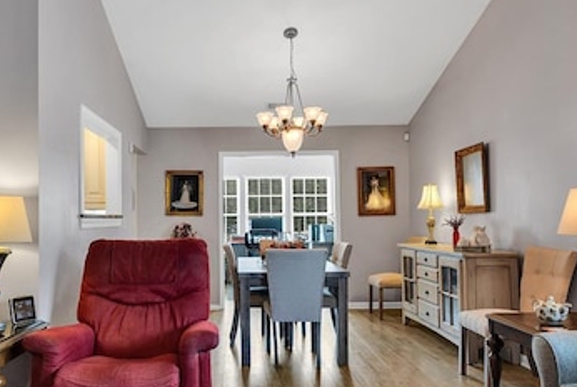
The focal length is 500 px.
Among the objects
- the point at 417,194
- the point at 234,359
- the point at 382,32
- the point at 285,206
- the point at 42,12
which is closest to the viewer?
the point at 42,12

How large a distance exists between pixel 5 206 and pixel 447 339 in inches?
148

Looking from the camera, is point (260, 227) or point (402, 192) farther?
point (260, 227)

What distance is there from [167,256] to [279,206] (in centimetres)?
559

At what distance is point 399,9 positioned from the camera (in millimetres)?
4578

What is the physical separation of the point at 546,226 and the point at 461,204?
4.40 ft

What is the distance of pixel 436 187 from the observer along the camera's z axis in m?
5.65

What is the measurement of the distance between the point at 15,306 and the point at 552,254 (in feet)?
11.2

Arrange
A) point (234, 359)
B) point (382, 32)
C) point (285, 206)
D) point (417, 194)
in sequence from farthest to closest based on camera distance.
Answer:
point (285, 206) > point (417, 194) > point (382, 32) > point (234, 359)

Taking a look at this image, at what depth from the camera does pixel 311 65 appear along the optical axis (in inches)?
209

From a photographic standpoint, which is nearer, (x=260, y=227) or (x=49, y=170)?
(x=49, y=170)

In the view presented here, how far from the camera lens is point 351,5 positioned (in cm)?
447

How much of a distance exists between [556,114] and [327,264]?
199cm

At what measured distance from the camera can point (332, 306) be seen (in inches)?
162

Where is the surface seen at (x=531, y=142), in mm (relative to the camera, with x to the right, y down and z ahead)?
(1785, -374, 4011)

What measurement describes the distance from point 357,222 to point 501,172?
232cm

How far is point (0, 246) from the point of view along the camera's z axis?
107 inches

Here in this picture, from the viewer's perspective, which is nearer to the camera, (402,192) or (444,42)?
(444,42)

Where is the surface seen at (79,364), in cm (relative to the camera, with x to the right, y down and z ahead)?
(-102, 83, 227)

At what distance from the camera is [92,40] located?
3.82 metres

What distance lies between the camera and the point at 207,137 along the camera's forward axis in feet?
20.9

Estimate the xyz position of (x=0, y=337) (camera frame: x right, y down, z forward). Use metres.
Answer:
(-1.41, 0.71, 2.24)

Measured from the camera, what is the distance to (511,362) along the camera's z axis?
4.09 m
